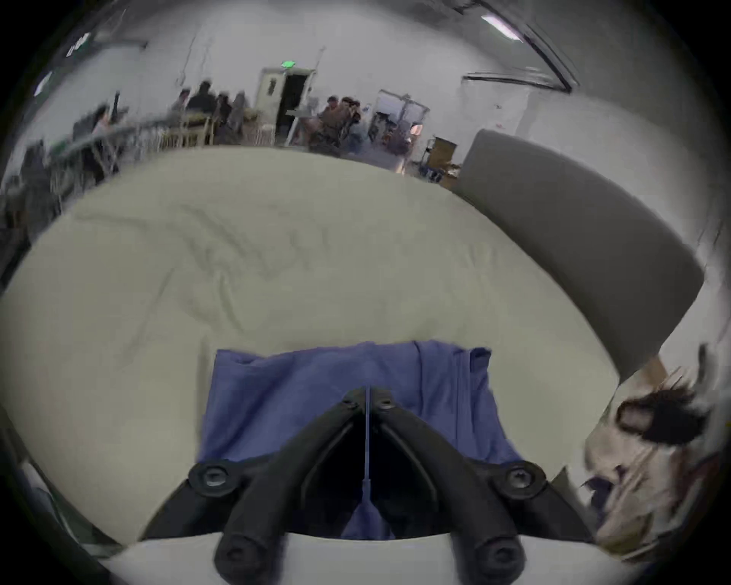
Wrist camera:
what is distance of point (263, 210) to the camera
approx. 43.2 cm
Depth estimate for point (484, 136), please.
approx. 97.9 cm
Please compute the straight-line distance between point (484, 136) and point (546, 381).
approx. 139.7 cm
Say the depth of point (209, 164).
approx. 70.1 cm
